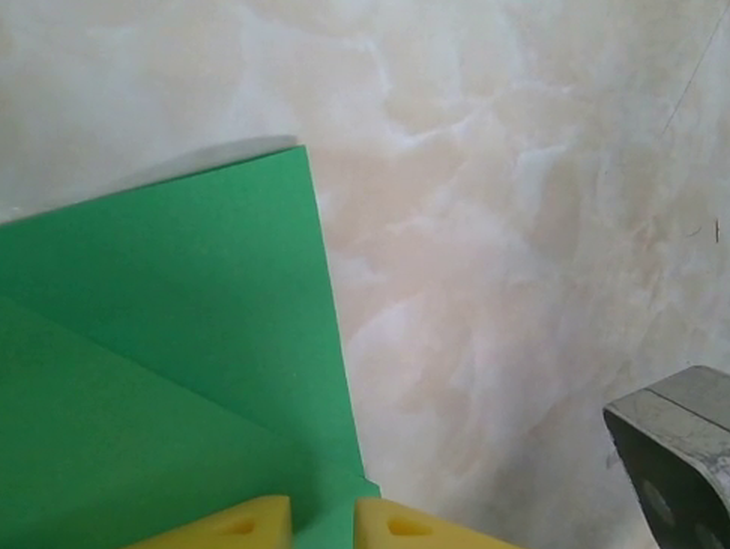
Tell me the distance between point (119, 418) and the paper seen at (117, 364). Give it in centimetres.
0.7 cm

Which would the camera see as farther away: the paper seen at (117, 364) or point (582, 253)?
Point (582, 253)

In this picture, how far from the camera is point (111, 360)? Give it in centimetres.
6.9 cm

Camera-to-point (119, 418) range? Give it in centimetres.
7.0 cm

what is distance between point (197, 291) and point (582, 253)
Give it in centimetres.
10.8 cm

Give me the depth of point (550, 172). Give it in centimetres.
13.7 cm

